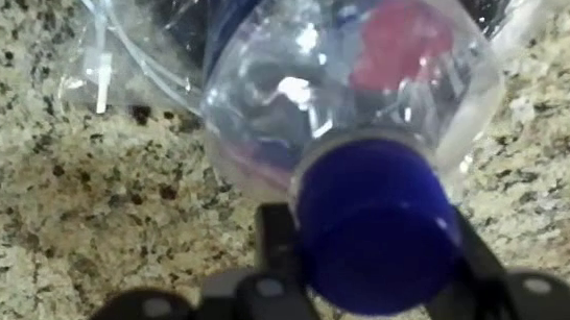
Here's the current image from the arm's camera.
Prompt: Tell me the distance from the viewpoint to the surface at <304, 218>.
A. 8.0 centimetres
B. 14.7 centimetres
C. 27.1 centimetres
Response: B.

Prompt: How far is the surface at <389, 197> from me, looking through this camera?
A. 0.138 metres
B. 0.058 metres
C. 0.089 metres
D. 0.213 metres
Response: A.

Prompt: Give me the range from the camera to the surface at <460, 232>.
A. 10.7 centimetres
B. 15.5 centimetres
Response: B.

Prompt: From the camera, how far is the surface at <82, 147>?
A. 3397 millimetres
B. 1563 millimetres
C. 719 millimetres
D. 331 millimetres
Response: D.

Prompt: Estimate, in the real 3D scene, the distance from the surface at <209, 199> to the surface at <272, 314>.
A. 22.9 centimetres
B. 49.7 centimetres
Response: A.

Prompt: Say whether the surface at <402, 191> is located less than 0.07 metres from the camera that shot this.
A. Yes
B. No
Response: B.

